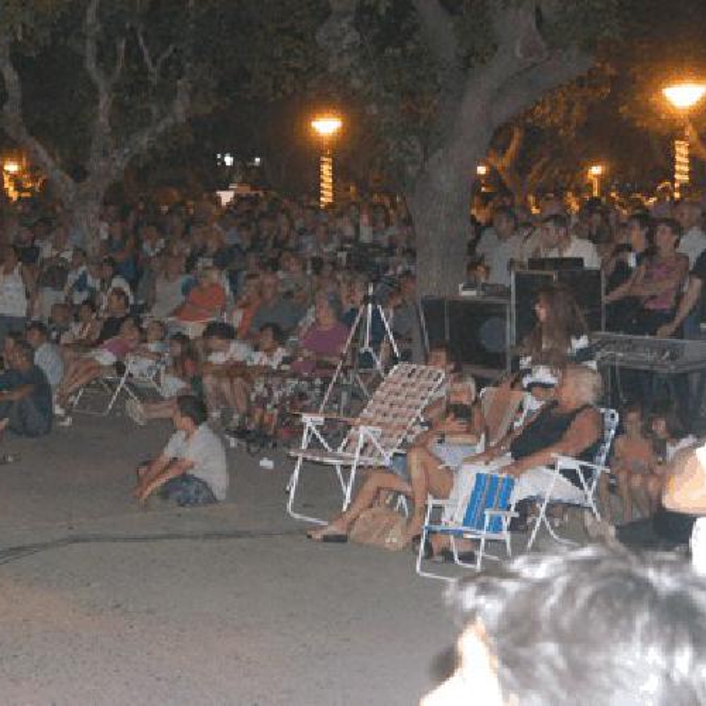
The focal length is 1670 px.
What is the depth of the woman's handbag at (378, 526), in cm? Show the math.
Edge pixels: (350, 535), (413, 535)
Real size ≈ 33.7 cm
Size in the image = 413 - 350 = 63 px
Depth = focal length * real size / size in the image = 1670 * 33.7 / 63 = 893.3 cm
